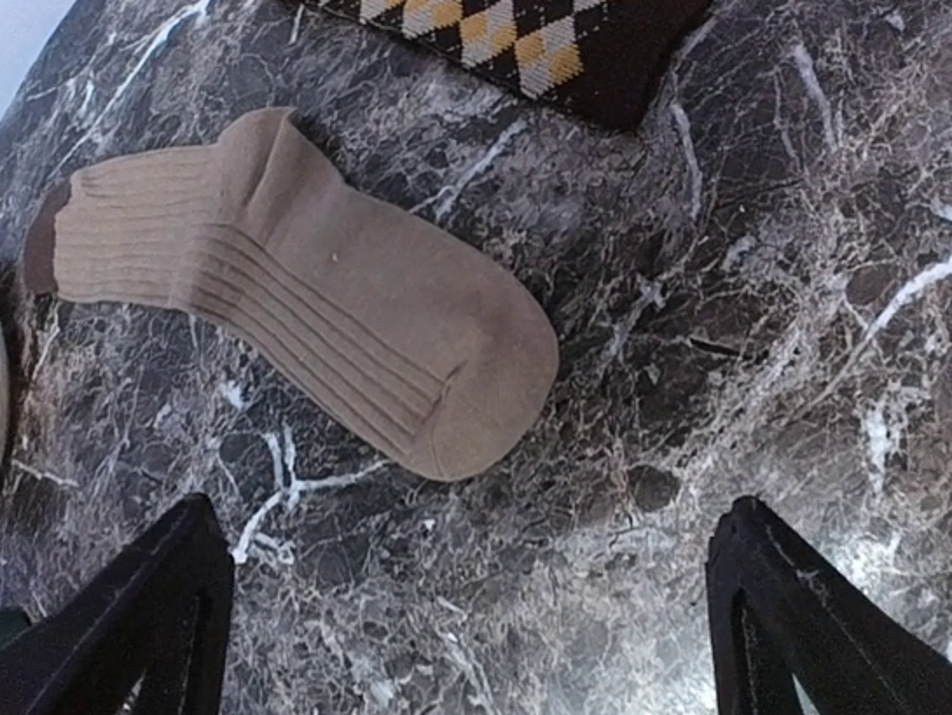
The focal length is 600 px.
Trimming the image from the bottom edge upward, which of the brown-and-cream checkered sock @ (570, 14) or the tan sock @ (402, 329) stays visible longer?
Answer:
the brown-and-cream checkered sock
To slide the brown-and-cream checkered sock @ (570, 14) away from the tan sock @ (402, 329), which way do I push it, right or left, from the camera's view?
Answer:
right
